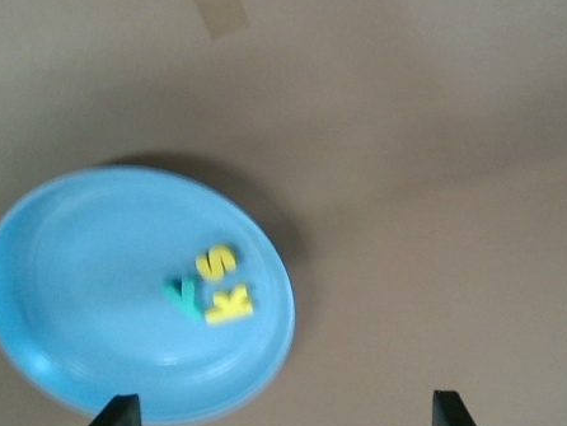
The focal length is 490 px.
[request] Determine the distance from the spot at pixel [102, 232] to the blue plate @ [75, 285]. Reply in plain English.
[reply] In the real scene, the spot at pixel [102, 232] and the blue plate @ [75, 285] are separated by 0.047m, point to point.
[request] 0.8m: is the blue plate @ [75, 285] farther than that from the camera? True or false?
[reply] False
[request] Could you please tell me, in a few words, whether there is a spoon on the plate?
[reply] No, there's no spoon.
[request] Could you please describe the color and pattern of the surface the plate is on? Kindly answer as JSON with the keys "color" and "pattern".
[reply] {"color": "beige-brown", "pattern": "plain"}
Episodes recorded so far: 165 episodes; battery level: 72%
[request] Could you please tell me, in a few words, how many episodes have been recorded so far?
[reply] 165 episodes
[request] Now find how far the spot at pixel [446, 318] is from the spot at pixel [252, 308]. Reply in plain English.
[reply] Measured in 3D, the distance from the spot at pixel [252, 308] to the spot at pixel [446, 318] is 0.142m.
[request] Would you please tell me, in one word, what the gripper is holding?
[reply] Nothing
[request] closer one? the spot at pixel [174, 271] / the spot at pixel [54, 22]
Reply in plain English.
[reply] Checking the spot at pixel [174, 271] against the spot at pixel [54, 22], the one with less depth is the spot at pixel [54, 22].
